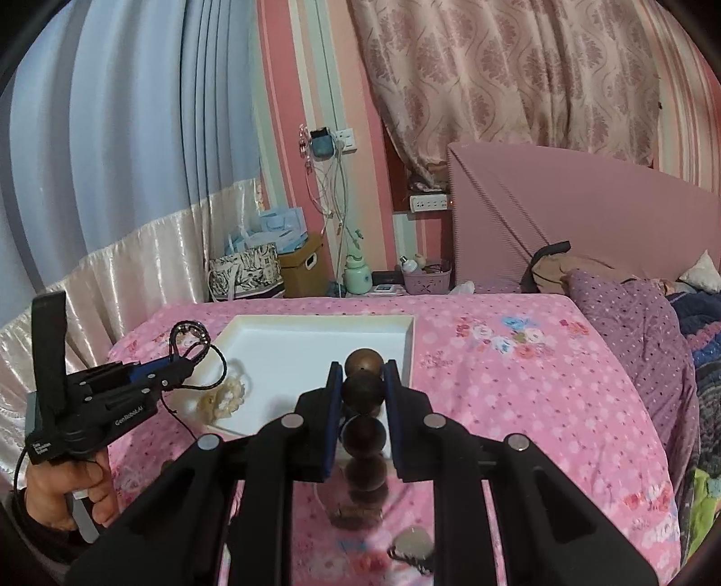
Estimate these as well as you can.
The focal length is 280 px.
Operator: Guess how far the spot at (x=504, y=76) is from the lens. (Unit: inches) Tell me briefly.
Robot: In camera coordinates, the spot at (x=504, y=76) has a depth of 26 in.
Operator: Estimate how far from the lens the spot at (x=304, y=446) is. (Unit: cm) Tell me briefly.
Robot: The spot at (x=304, y=446) sits 7 cm from the camera.
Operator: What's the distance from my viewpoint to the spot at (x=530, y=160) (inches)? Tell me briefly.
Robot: The spot at (x=530, y=160) sits 31 in from the camera.
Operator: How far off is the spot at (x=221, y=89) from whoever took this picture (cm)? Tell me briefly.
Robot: In camera coordinates, the spot at (x=221, y=89) has a depth of 71 cm.
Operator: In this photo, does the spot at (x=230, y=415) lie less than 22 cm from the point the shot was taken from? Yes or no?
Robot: no
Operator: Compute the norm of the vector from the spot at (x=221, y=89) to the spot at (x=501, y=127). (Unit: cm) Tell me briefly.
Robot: Straight-line distance, the spot at (x=221, y=89) to the spot at (x=501, y=127): 105 cm.
